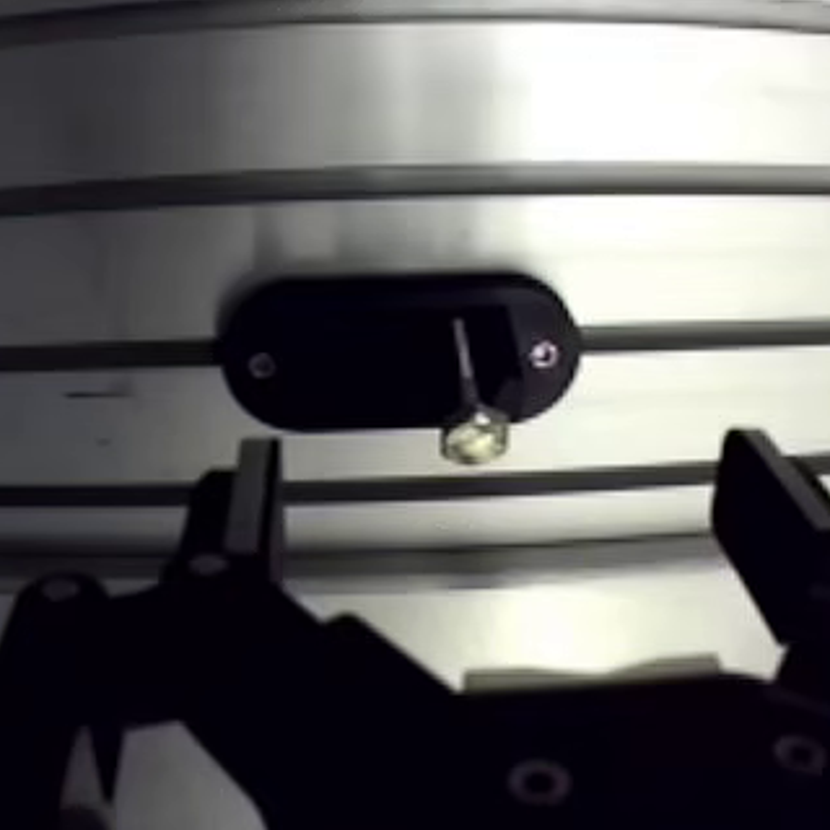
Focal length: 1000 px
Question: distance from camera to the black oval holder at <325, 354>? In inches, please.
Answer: Approximately 11.1 in.

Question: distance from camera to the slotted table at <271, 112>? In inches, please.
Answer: Approximately 10.5 in.

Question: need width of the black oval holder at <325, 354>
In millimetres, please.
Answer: Approximately 44 mm.

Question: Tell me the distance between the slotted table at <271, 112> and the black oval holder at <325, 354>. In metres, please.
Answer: Approximately 0.069 m.

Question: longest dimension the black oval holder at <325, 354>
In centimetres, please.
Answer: Approximately 10.5 cm.

